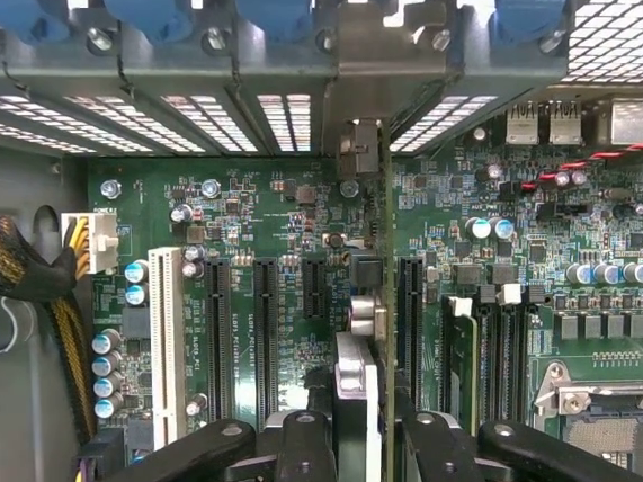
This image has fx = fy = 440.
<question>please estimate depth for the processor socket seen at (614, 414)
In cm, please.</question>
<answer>19.4 cm.</answer>
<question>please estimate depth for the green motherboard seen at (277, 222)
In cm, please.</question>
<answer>19.0 cm.</answer>
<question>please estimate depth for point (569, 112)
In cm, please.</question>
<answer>17.3 cm.</answer>
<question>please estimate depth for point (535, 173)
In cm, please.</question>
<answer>19.0 cm.</answer>
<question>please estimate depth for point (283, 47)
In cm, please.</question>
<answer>8.0 cm.</answer>
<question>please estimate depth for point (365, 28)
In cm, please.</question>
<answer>8.0 cm.</answer>
